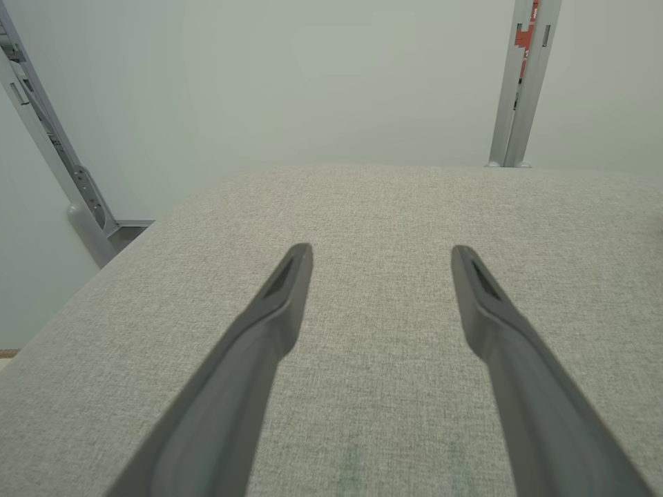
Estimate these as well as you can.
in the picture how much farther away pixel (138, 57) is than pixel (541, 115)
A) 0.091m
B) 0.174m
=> A
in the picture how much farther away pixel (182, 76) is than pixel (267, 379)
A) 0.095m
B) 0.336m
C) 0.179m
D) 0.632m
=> D
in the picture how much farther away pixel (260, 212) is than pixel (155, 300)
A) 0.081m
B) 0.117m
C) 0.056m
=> A
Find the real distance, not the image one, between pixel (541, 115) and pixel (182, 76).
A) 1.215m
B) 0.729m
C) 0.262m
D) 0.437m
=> B
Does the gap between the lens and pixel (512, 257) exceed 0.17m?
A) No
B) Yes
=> B
